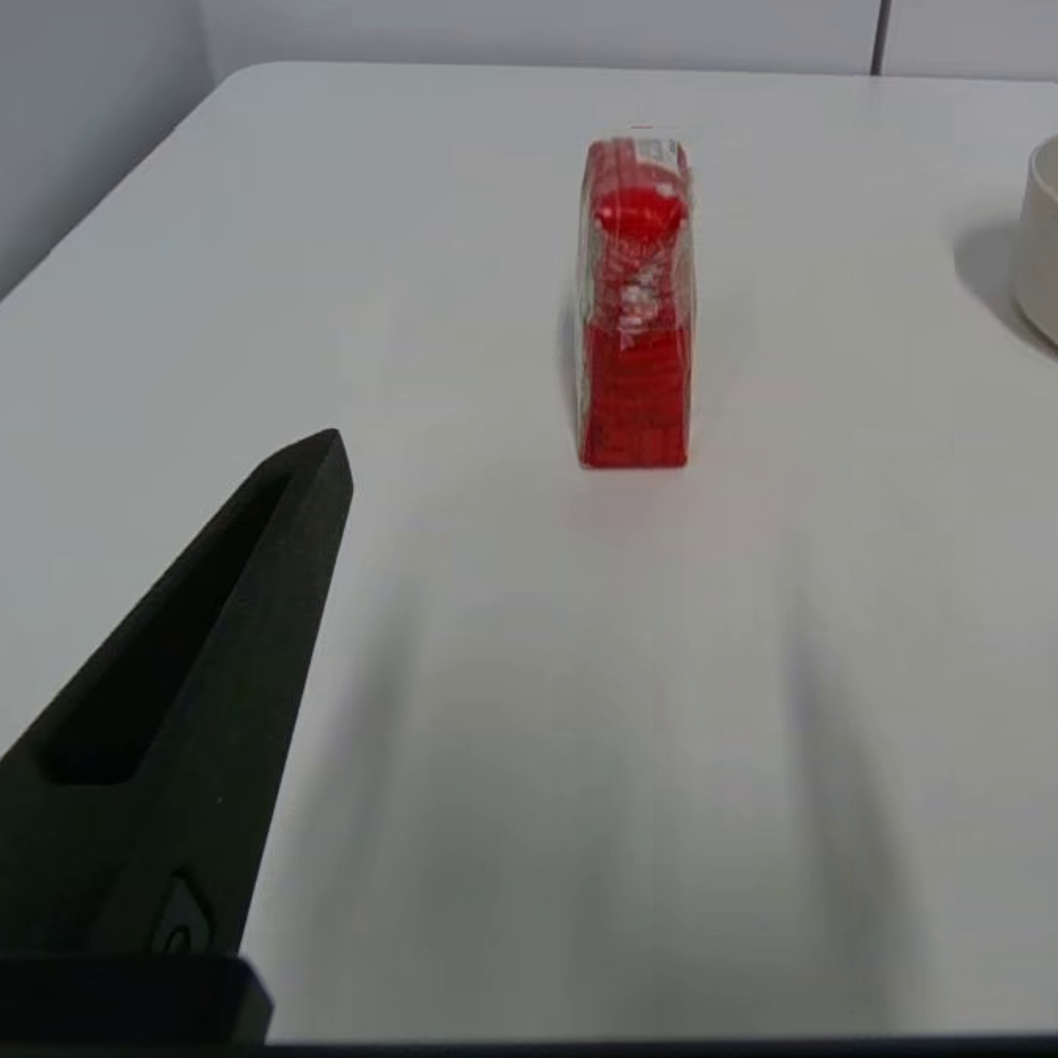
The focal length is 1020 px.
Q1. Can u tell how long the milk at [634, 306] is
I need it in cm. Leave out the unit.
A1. 9.7

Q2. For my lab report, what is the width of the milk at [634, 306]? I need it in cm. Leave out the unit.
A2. 3.2

